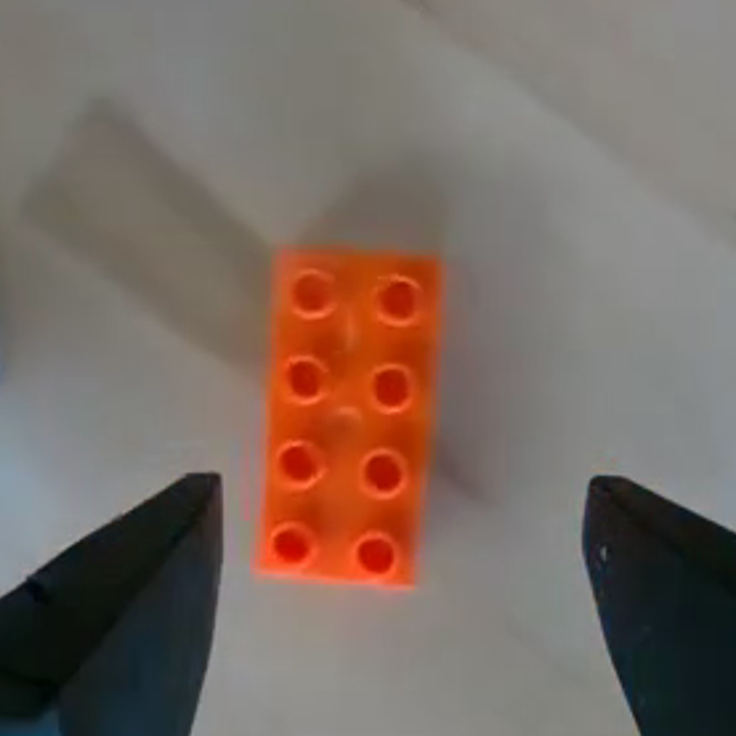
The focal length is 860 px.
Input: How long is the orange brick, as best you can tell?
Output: around 6.4 centimeters
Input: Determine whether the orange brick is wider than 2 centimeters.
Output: yep
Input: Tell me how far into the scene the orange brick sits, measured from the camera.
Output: around 16.3 centimeters
